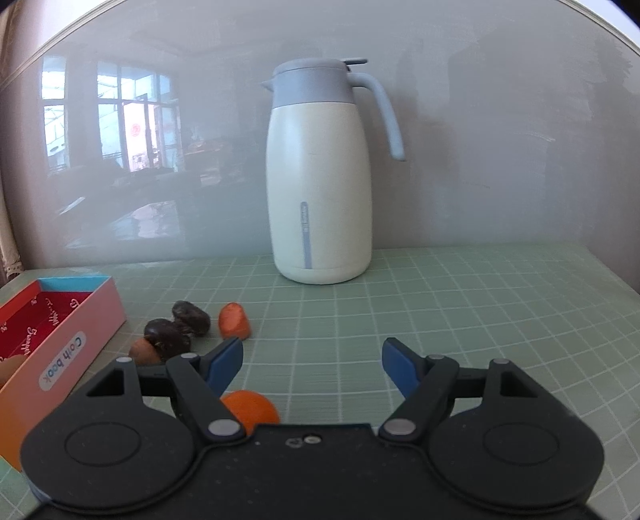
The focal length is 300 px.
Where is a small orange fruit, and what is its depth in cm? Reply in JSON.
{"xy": [234, 320], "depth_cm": 26.0}
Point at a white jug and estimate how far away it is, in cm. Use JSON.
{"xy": [320, 192], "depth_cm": 30.5}
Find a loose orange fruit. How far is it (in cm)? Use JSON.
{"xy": [252, 410], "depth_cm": 15.0}
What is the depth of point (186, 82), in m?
0.370
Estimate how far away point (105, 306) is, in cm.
25.9
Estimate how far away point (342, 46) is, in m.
0.340
